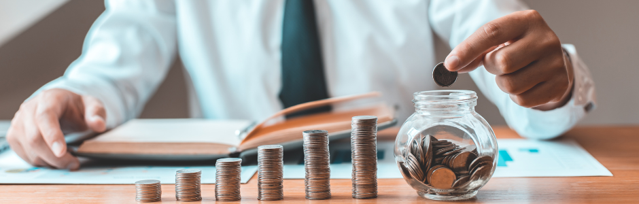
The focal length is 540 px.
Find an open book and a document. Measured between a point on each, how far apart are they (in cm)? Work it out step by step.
Open book: at (227, 133), depth ≈ 58.8 cm
Document: at (507, 160), depth ≈ 53.3 cm
Offset in the image plane ≈ 28.6 cm
Depth offset = 58.8 − 53.3 = 5.5 cm
Straight-line distance = √(offset in the image plane² + depth offset²) = √(28.6² + 5.5²) = 29.1 cm
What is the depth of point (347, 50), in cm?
86.1
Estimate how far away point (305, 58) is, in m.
0.79
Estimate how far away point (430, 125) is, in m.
0.41
